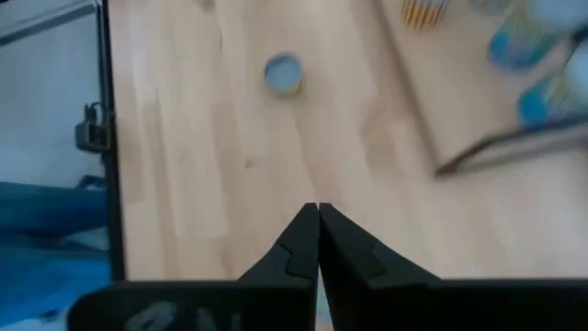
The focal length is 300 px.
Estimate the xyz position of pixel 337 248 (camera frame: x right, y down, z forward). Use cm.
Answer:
(1.1, 2.1, 7.4)

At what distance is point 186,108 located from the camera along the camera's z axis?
1.768 ft

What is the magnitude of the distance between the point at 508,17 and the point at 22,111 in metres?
2.270

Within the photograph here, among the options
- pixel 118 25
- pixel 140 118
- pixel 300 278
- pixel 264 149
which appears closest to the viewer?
pixel 300 278

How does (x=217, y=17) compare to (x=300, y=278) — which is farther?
(x=217, y=17)

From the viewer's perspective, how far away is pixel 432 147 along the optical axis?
0.438 meters

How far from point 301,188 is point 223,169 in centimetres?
13.7

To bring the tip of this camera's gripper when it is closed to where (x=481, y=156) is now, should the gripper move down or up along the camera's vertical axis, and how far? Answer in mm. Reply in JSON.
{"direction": "up", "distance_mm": 27}

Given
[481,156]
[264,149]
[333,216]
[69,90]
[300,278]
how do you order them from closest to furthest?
[300,278], [333,216], [481,156], [264,149], [69,90]

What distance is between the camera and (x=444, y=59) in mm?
418

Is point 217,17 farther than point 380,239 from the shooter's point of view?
Yes

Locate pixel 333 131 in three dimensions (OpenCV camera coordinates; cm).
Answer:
(6.5, -5.2, 47.4)

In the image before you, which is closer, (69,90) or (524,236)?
(524,236)

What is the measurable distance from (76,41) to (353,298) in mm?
2193

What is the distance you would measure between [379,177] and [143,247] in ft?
1.322

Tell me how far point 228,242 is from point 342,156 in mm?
224

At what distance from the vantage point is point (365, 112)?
0.470m

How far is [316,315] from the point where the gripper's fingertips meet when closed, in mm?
362

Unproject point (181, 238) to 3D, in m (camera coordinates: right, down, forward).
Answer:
(-0.183, 0.123, 0.487)

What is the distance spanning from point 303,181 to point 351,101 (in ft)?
0.491

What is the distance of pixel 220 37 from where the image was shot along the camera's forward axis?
0.558m

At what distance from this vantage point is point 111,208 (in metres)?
0.522

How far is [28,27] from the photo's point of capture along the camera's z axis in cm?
181.2

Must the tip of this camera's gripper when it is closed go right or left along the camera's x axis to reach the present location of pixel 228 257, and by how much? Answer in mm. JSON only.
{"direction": "left", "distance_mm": 112}

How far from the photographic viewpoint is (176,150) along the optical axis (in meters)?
0.524

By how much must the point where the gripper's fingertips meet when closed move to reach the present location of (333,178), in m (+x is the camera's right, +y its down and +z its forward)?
(0.051, 0.005, 0.348)

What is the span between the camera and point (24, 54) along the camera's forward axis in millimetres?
1780
